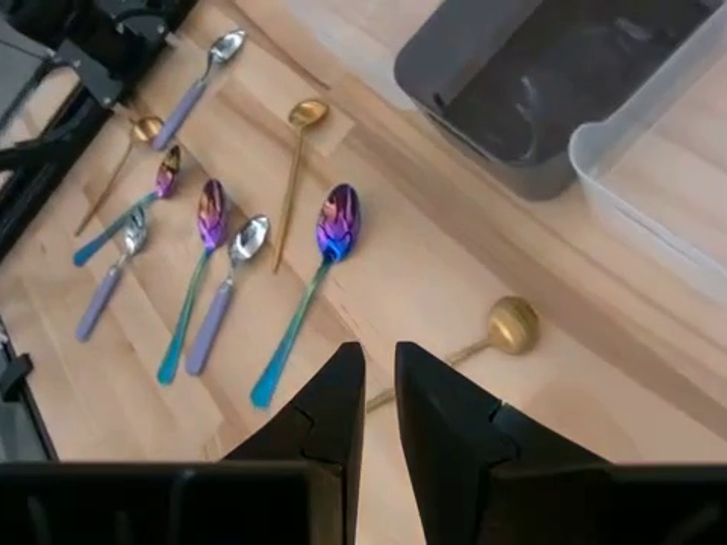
the teal spoon near (x=309, y=291) to the gold spoon near (x=511, y=324) depth separation (cm): 8.7
camera range to the surface at (x=279, y=395) (cm): 41.7
the surface at (x=676, y=233) depth from viewpoint (cm): 32.9
the surface at (x=626, y=185)-to-surface at (x=273, y=321) depth gap (cm): 9.0
depth of the surface at (x=161, y=146) (cm): 55.0
the surface at (x=193, y=256) depth (from camera) (cm): 49.4
